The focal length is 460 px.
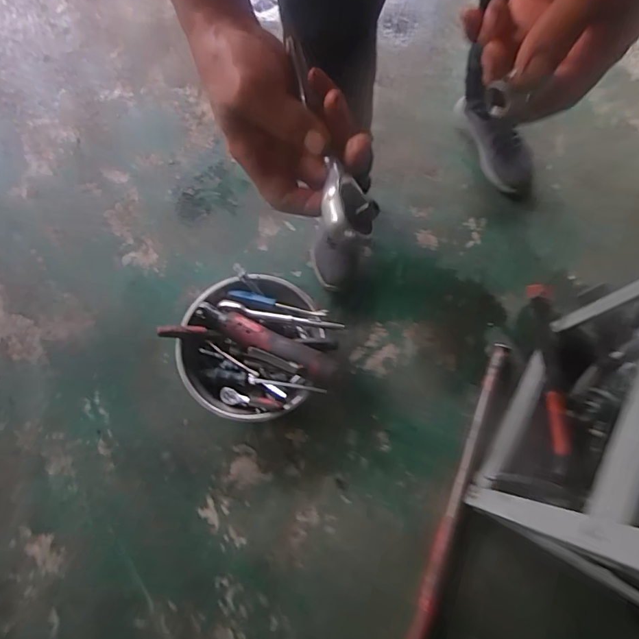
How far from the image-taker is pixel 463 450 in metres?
0.840

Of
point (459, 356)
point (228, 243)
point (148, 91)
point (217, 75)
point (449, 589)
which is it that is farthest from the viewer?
point (148, 91)

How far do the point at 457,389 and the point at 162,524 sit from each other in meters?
0.593

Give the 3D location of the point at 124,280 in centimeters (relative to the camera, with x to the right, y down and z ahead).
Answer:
(-40.9, -8.3, 96.4)

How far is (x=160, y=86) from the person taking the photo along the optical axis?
1.119 meters

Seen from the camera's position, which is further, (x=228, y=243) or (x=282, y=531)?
(x=228, y=243)

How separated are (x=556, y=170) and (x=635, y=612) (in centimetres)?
87.1

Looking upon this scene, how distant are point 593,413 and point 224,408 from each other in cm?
60.8

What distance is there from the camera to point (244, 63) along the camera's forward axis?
0.273 meters

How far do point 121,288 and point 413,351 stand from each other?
0.614m

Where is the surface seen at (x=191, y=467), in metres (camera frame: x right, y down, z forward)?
(-0.238, 0.275, 0.860)

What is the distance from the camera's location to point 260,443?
856 mm

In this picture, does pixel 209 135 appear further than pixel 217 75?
Yes

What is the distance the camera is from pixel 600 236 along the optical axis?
39.14 inches

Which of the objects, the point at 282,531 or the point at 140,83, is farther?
the point at 140,83

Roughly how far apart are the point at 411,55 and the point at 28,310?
1060mm

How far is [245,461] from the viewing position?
0.847m

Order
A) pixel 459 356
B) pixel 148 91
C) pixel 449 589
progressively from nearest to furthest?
pixel 449 589 < pixel 459 356 < pixel 148 91

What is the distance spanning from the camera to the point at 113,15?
3.910 ft

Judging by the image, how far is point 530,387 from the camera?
0.790 meters

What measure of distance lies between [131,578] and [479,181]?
1.043 meters

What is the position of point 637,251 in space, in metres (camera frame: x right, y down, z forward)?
(0.679, -0.144, 0.978)

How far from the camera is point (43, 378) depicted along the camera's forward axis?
89.1 cm
